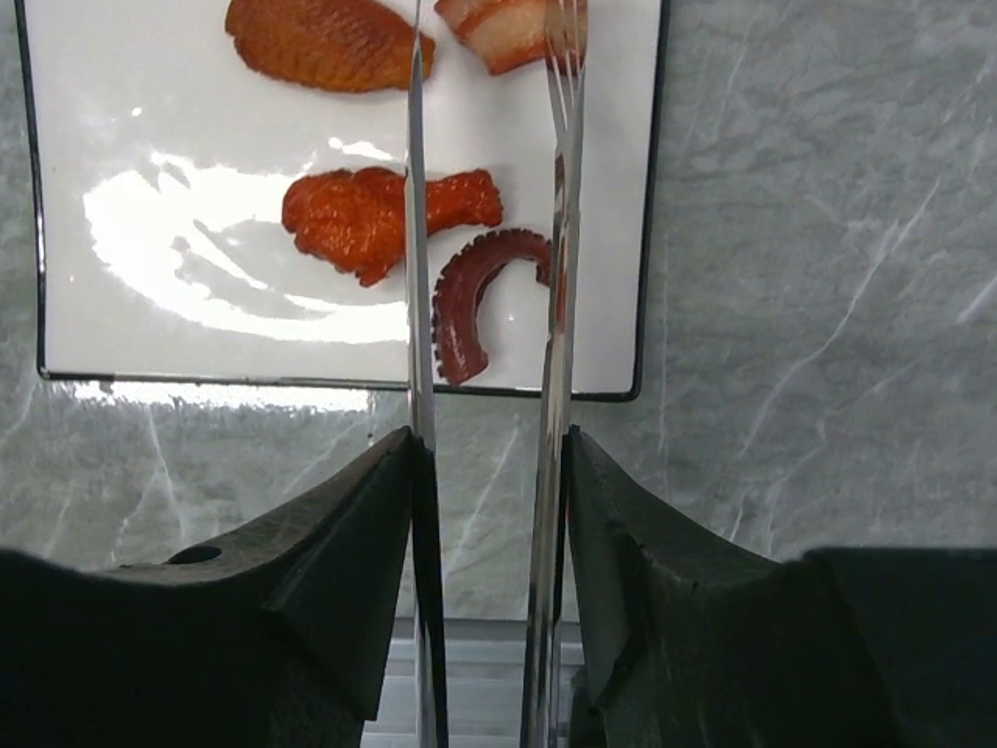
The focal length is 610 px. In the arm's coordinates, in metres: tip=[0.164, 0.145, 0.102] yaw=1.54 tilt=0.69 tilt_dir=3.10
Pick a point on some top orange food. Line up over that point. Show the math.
Top orange food: at (334, 45)
Spot straight below the gripper: (495, 382)
Gap right in the image: about -0.053 m
Gap up in the image: about 0.113 m
Image right, in the arm's axes = (cos(yaw), sin(yaw)) = (cos(1.54), sin(1.54)) = (0.031, 1.000)
Image up, in the arm's axes = (-sin(yaw), cos(yaw)) = (-1.000, 0.031)
Move = gap right * image right + gap up * image up = -0.053 * (0.031, 1.000) + 0.113 * (-1.000, 0.031) = (-0.115, -0.049) m
Goal = tip + move = (0.164, 0.145) + (-0.115, -0.049) = (0.049, 0.096) m
Length of the move = sqrt((-0.115)^2 + (-0.049)^2) = 0.125 m
Lined up before moving (within 0.02 m)? 0.125 >= 0.02, so no
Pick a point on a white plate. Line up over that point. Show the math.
White plate: at (172, 148)
Spot straight below the gripper: (495, 382)
Gap right in the image: about -0.113 m
Gap up in the image: about 0.082 m
Image right, in the arm's axes = (cos(yaw), sin(yaw)) = (cos(1.54), sin(1.54)) = (0.031, 1.000)
Image up, in the arm's axes = (-sin(yaw), cos(yaw)) = (-1.000, 0.031)
Move = gap right * image right + gap up * image up = -0.113 * (0.031, 1.000) + 0.082 * (-1.000, 0.031) = (-0.086, -0.110) m
Goal = tip + move = (0.164, 0.145) + (-0.086, -0.110) = (0.078, 0.035) m
Length of the move = sqrt((-0.086)^2 + (-0.110)^2) = 0.140 m
Lined up before moving (within 0.02 m)? 0.140 >= 0.02, so no
